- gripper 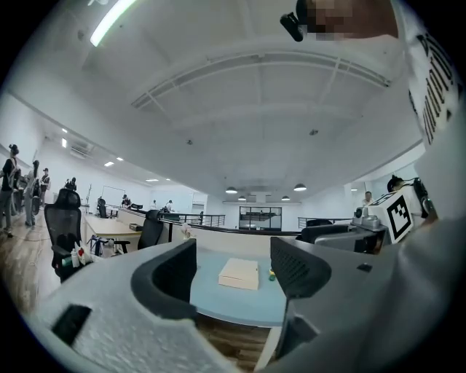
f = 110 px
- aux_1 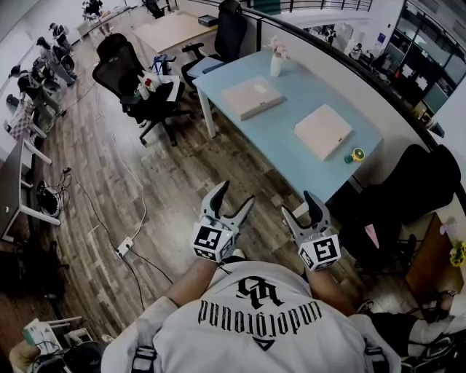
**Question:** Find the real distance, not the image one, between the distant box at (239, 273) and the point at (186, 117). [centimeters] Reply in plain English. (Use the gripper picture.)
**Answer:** The 3D distance between the distant box at (239, 273) and the point at (186, 117) comes to 343 cm.

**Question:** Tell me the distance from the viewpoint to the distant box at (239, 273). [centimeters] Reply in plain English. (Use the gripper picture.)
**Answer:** The distance between the camera and the distant box at (239, 273) comes out to 62 cm.

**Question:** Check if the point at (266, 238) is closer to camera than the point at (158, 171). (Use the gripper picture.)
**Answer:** yes

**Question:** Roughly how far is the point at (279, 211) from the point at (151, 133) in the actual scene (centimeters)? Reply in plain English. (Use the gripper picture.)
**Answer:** Measured point to point, the point at (279, 211) and the point at (151, 133) are 828 cm apart.

